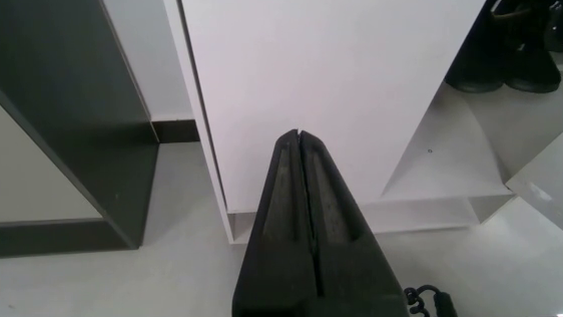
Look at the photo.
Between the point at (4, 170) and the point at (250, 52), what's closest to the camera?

The point at (250, 52)

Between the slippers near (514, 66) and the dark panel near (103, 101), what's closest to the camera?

The slippers

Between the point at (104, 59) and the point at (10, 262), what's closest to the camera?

The point at (104, 59)

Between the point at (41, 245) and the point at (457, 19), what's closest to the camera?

The point at (457, 19)

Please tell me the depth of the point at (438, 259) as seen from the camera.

~460 mm

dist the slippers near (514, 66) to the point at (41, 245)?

~566 mm

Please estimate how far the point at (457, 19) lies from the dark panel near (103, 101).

~345 mm

